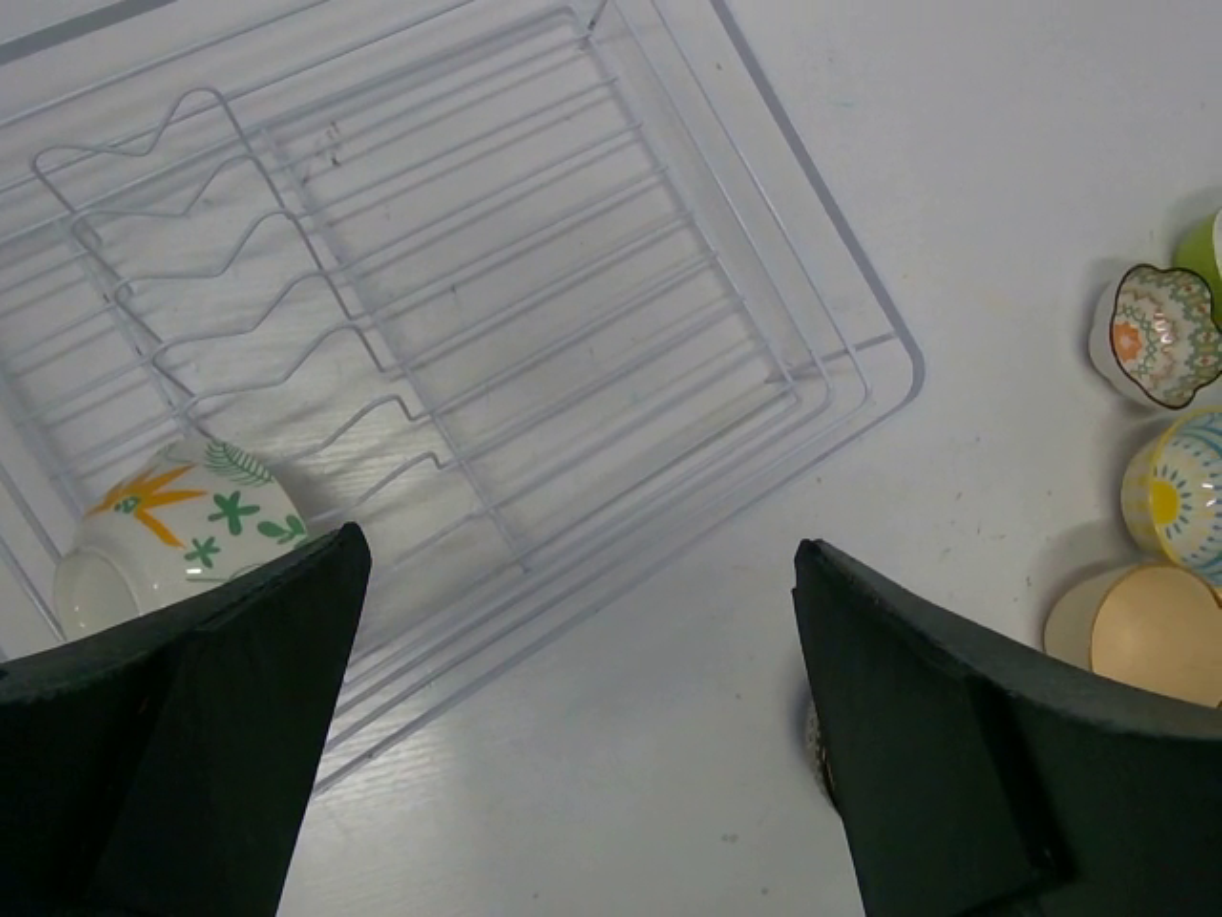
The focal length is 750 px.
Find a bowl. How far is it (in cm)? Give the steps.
Pixel: (201, 516)
Edge pixels: (54, 580), (273, 477)
Size in pixels = √((273 − 54)² + (580 − 477)²) = 242 px
Real size ≈ 9.1 cm
Distance = focal length × real size / size in pixels = 750 × 9.1 / 242 = 28.2 cm
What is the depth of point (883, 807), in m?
0.10
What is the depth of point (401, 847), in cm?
40.2
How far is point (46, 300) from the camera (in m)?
0.38
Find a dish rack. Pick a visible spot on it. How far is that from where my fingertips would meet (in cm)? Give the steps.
Where the fingertips would meet: pixel (578, 552), depth ≈ 14.9 cm
Dish rack: pixel (516, 276), depth ≈ 43.6 cm
Ahead = object depth − fingertip depth = 43.6 − 14.9 = 28.7 cm
Right of the fingertips ≈ -4.8 cm
Down from the fingertips ≈ -12.7 cm
Straight-line distance = √(ahead² + right² + down²) = √(28.7² + (-4.8)² + (-12.7)²) = 31.7 cm
